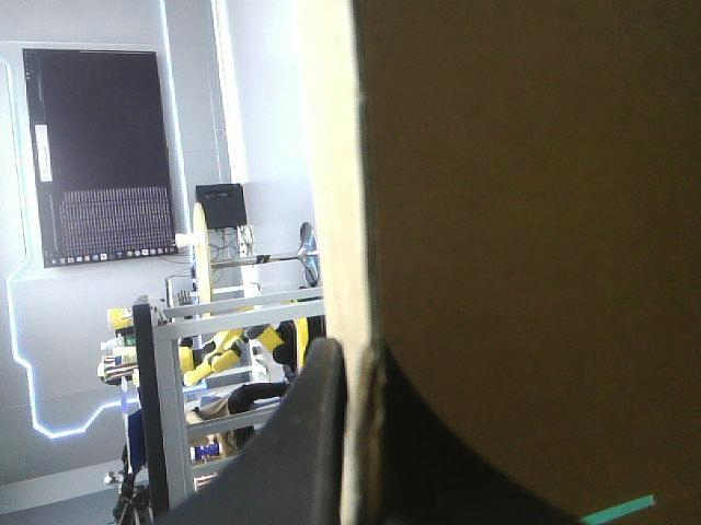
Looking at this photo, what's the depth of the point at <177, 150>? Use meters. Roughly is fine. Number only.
4.71
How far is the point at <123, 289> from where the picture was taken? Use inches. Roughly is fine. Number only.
181
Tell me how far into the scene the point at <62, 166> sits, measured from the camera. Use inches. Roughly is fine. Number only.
175
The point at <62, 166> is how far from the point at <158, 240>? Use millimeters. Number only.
938
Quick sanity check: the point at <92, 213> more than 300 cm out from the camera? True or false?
True
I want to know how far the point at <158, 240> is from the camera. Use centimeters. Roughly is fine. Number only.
469
